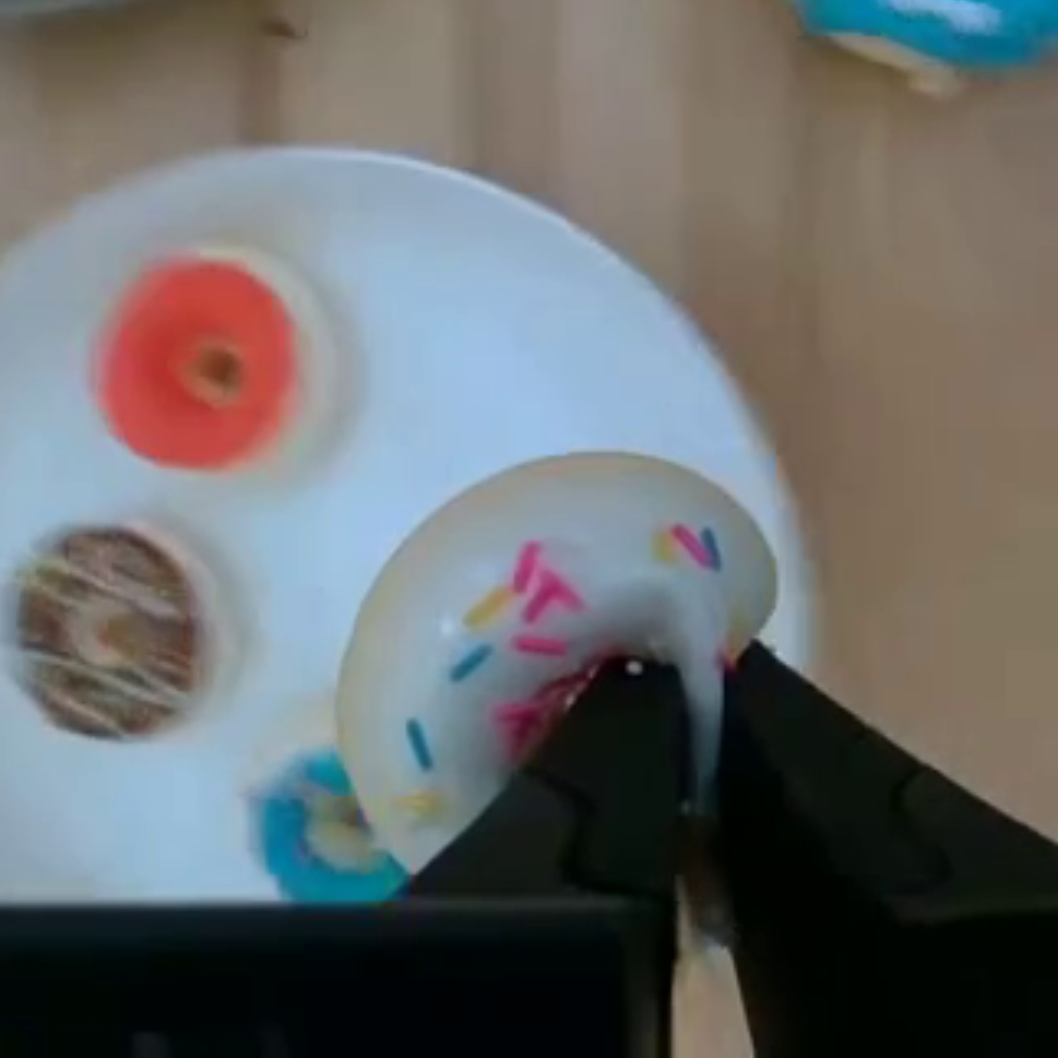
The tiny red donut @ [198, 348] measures 0.039 metres across.
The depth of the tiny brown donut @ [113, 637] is 0.221 metres.
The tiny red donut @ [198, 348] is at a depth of 0.215 metres.
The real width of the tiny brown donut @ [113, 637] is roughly 0.040 metres.
